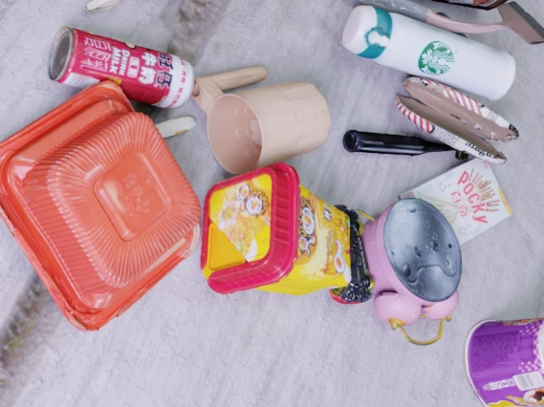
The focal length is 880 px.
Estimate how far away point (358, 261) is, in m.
0.921
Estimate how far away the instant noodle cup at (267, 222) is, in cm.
85.1
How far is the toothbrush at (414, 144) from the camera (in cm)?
107.0
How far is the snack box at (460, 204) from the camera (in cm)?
107.7
